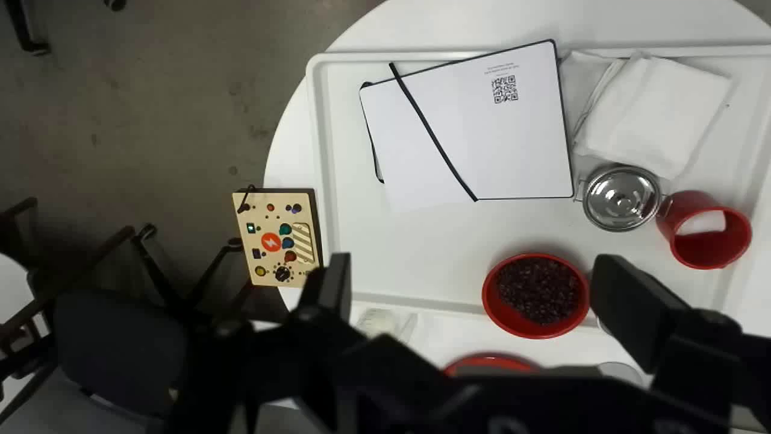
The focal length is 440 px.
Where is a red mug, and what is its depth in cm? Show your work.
Location: (702, 232)
Edge pixels: (684, 265), (718, 202)
Size in the image = sqrt((718 - 684)**2 + (265 - 202)**2) = 72 px
Real size ~ 9.9 cm
Depth = focal length * real size / size in the image = 440 * 9.9 / 72 = 60.5 cm
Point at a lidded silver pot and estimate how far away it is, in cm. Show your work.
Location: (623, 197)
Edge pixels: (616, 231), (627, 164)
Size in the image = sqrt((627 - 616)**2 + (231 - 164)**2) = 68 px
Real size ~ 10.5 cm
Depth = focal length * real size / size in the image = 440 * 10.5 / 68 = 67.9 cm
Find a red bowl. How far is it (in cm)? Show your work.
Location: (535, 296)
Edge pixels: (535, 253), (535, 339)
Size in the image = 339 - 253 = 86 px
Real size ~ 14.6 cm
Depth = focal length * real size / size in the image = 440 * 14.6 / 86 = 74.7 cm
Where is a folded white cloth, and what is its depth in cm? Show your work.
Location: (659, 111)
Edge pixels: (602, 89), (699, 142)
Size in the image = sqrt((699 - 602)**2 + (142 - 89)**2) = 111 px
Real size ~ 14.9 cm
Depth = focal length * real size / size in the image = 440 * 14.9 / 111 = 59.1 cm
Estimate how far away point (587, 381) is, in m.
0.096
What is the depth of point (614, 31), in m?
0.591
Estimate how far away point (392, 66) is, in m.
0.665
